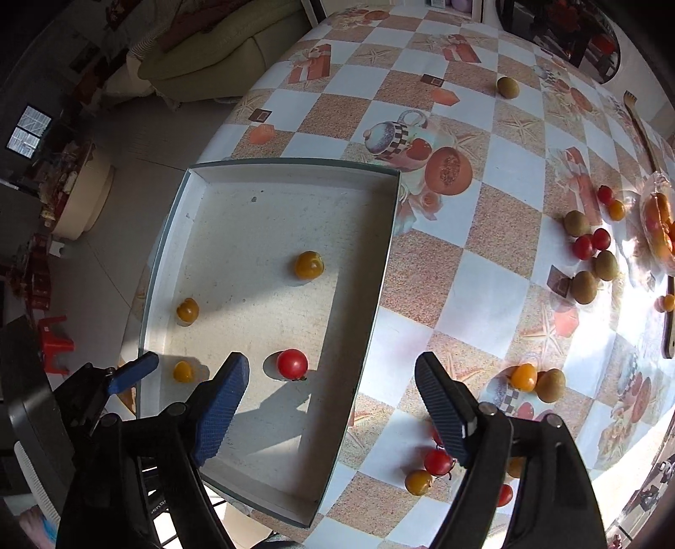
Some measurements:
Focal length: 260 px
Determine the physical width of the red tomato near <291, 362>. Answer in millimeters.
23 millimeters

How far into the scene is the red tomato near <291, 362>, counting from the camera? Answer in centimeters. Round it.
18 centimeters

